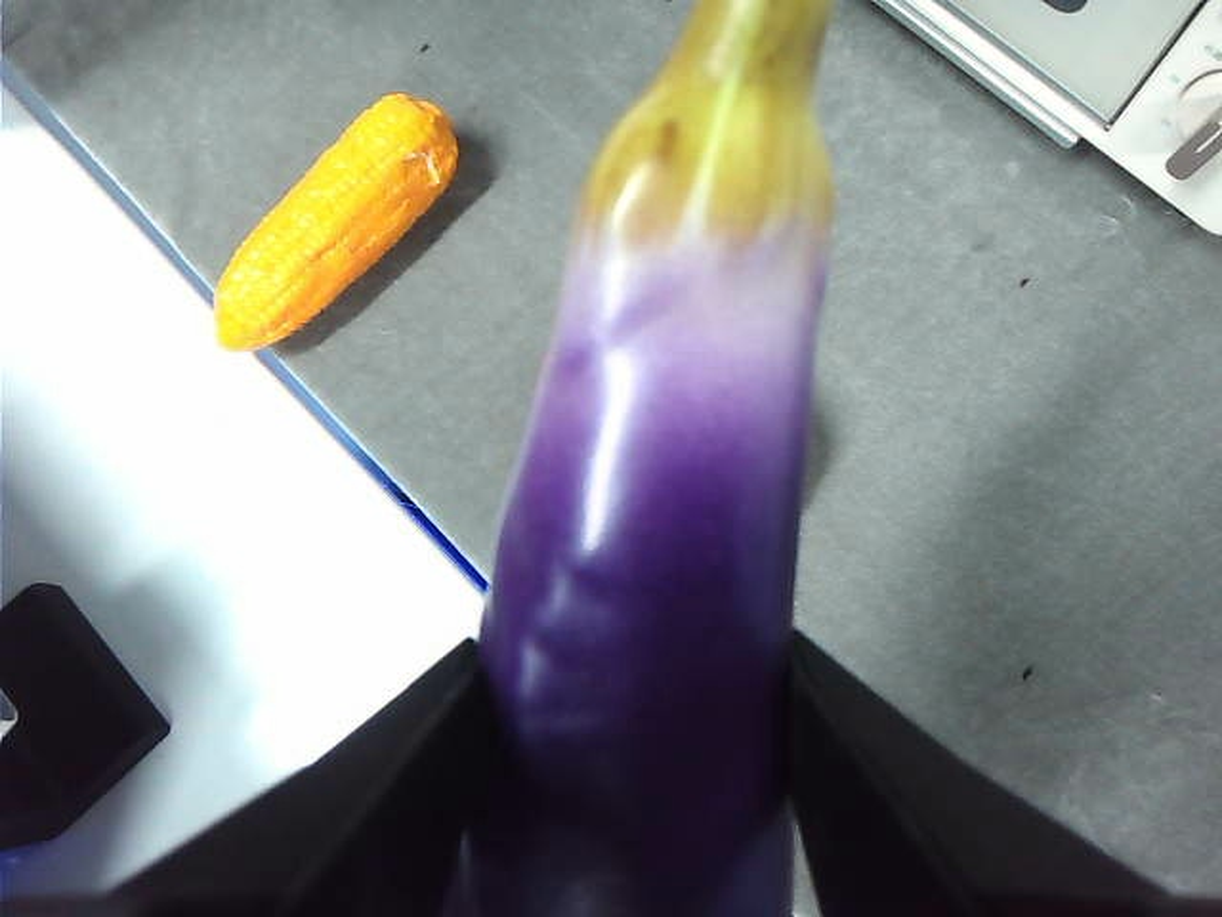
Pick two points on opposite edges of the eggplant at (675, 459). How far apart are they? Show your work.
Physical size ≈ 3.4 cm
Edges: (524, 451), (803, 467)
Apparent size = √((803 − 524)² + (467 − 451)²) = 279 px
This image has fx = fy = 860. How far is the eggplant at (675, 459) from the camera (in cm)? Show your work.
Depth = focal length × physical size / apparent size = 860 × 3.4 / 279 = 10.5 cm
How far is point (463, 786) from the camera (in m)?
0.103
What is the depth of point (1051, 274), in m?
0.377
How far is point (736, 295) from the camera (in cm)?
9.8
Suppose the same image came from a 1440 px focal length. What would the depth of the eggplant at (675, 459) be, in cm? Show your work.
Depth = focal length × physical size / apparent size = 1440 × 3.4 / 279 = 17.5 cm
